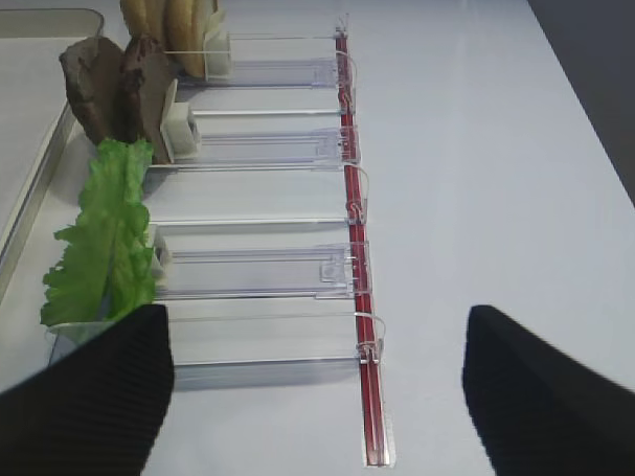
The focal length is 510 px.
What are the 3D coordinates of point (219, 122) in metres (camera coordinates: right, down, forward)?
(-0.082, -0.096, 0.425)

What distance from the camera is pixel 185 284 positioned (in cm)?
33.4

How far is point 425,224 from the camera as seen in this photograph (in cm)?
36.3

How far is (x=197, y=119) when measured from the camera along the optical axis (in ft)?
1.402

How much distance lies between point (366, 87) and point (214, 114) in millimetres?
136

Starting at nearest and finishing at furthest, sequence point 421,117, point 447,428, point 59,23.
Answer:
point 447,428 < point 421,117 < point 59,23

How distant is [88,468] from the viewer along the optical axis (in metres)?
0.083

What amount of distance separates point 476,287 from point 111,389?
279mm

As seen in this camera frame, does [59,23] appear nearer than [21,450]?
No

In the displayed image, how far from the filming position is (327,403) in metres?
0.289

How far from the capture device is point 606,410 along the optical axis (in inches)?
2.89

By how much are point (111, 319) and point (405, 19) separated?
41.4cm

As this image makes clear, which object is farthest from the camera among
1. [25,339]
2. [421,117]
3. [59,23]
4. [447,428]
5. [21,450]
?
[59,23]

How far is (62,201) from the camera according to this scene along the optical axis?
14.83 inches

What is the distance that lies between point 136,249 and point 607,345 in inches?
10.79

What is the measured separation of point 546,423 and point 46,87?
1.592 feet

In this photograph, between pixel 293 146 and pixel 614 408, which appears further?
pixel 293 146

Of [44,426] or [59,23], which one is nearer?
[44,426]

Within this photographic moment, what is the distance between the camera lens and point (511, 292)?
33.0 cm

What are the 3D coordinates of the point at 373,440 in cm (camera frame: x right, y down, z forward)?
(3.0, 10.8, 27.7)

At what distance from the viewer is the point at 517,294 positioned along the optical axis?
1.080ft

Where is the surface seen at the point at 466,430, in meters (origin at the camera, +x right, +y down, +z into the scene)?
(0.080, 0.104, 0.280)

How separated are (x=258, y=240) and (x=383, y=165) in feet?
0.382
